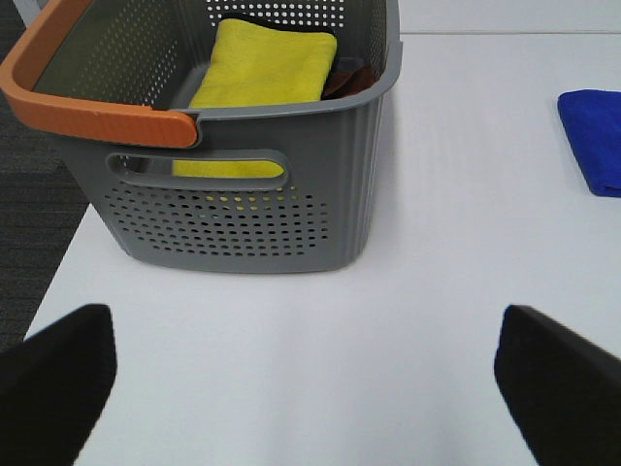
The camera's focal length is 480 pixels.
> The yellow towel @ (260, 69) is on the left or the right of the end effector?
left
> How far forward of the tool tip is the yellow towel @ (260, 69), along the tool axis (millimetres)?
435
